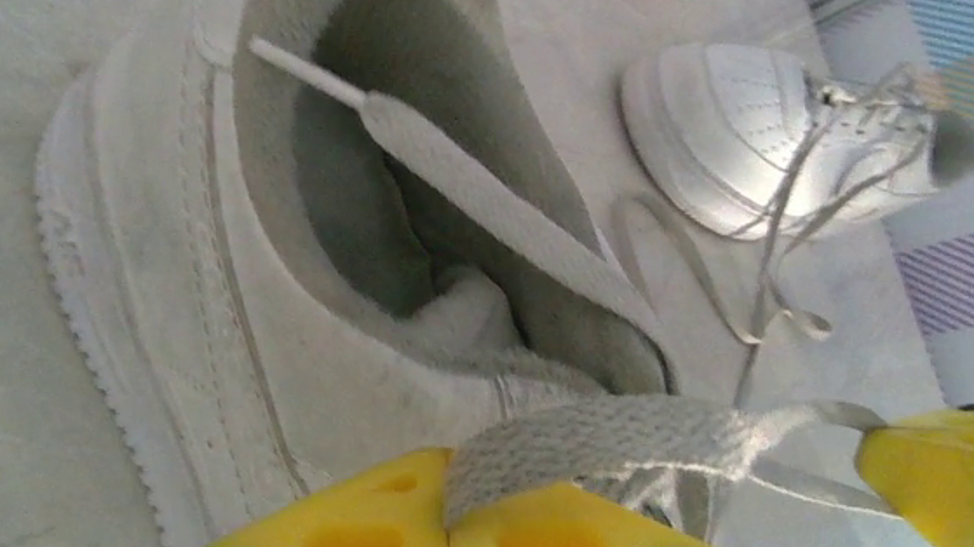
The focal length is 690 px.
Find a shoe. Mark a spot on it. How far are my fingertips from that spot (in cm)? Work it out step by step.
Where the fingertips would meet: at (450, 489), depth ≈ 9.3 cm
Shoe: at (293, 316), depth ≈ 13.8 cm
Forward = object depth − fingertip depth = 13.8 − 9.3 = 4.5 cm
Right of the fingertips ≈ -3.1 cm
Down from the fingertips ≈ -1.8 cm
Straight-line distance = √(forward² + right² + down²) = √(4.5² + (-3.1)² + (-1.8)²) = 5.8 cm
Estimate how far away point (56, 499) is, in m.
0.145
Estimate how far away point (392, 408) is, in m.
0.135
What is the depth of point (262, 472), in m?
0.151
